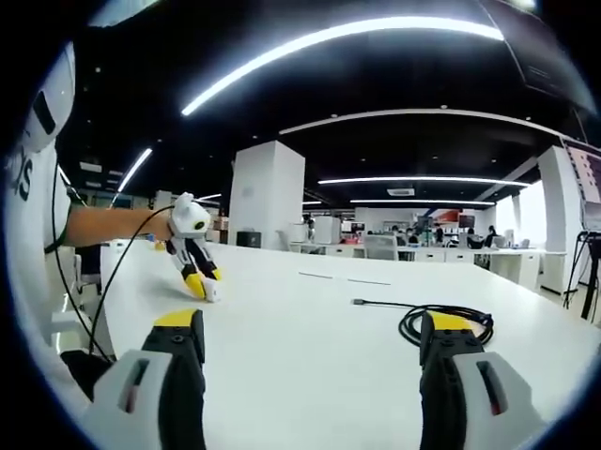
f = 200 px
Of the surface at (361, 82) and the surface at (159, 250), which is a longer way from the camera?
The surface at (361, 82).

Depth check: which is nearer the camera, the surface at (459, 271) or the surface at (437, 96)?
The surface at (459, 271).

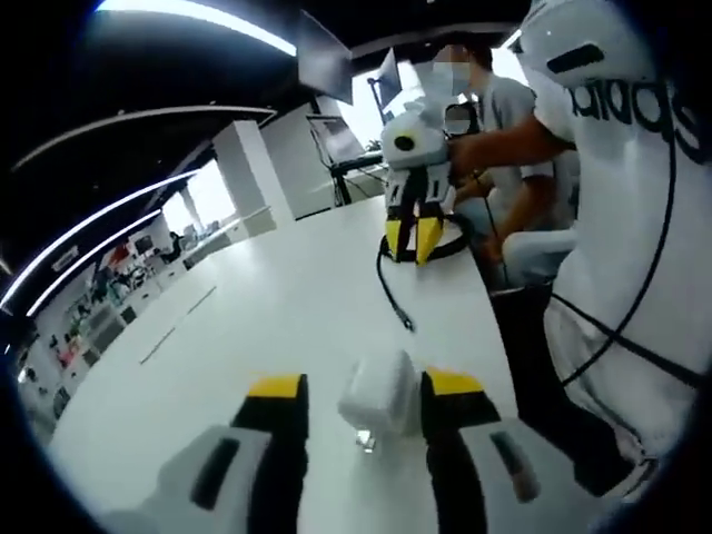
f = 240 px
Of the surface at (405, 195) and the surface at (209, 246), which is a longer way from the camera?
The surface at (209, 246).

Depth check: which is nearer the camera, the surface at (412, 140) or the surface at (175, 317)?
The surface at (412, 140).

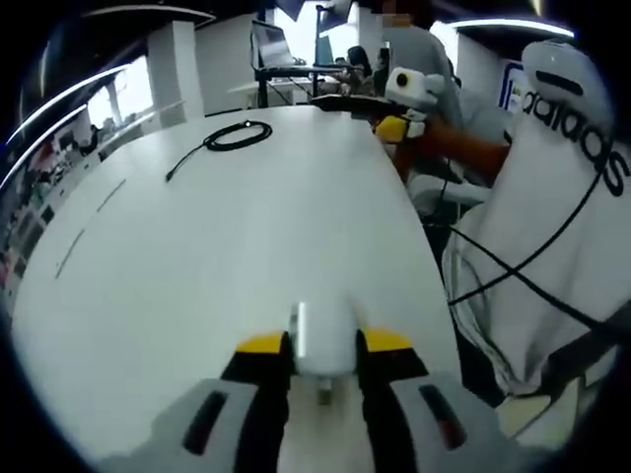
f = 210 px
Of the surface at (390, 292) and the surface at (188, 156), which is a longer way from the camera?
The surface at (188, 156).

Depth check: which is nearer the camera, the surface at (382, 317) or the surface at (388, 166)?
The surface at (382, 317).

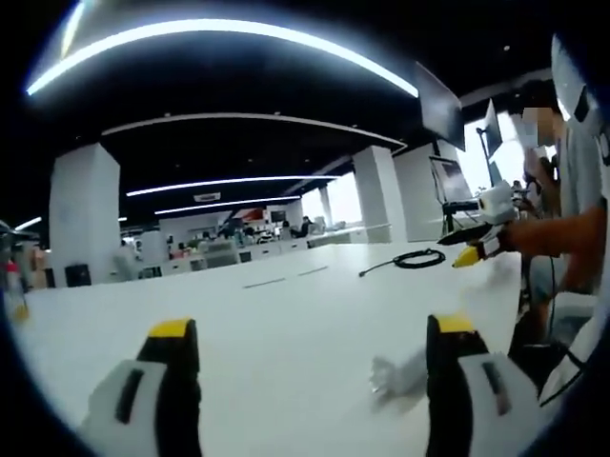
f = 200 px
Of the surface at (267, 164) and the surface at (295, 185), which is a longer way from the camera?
The surface at (295, 185).

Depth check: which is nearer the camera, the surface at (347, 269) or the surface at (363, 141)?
The surface at (347, 269).

